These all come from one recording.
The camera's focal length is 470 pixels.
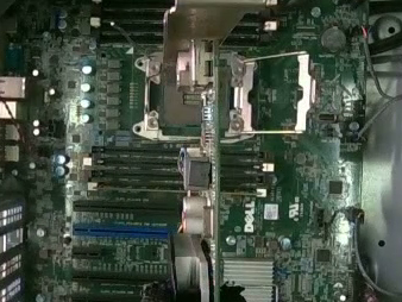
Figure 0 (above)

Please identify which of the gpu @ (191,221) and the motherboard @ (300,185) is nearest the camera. The gpu.
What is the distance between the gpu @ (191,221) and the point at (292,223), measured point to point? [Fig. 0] 264 millimeters.
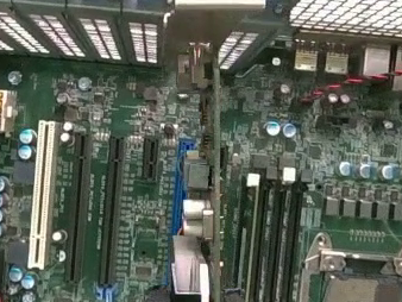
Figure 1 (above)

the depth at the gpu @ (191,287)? 140 millimeters.
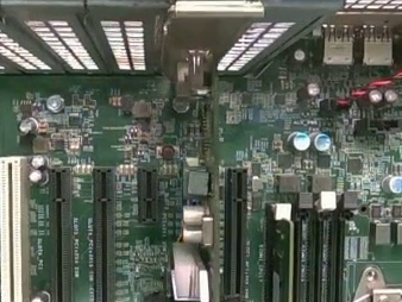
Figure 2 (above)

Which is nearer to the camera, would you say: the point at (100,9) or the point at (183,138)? The point at (100,9).
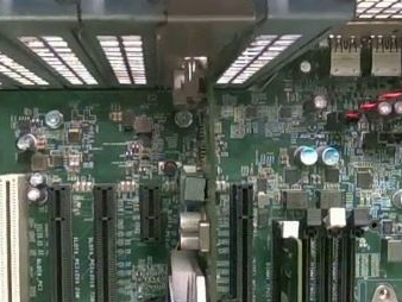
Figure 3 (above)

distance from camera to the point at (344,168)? 221 millimeters.
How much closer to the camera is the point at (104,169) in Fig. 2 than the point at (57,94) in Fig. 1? 65 millimeters.
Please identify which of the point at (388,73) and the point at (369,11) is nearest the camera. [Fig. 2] The point at (369,11).
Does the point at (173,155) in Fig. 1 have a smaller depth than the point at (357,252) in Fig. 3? No.
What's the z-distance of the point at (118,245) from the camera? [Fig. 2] 218 millimeters.
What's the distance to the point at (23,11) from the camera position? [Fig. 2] 115 millimeters.
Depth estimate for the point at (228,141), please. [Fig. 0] 400 millimeters.
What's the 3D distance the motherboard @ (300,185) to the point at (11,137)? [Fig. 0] 247 millimeters.
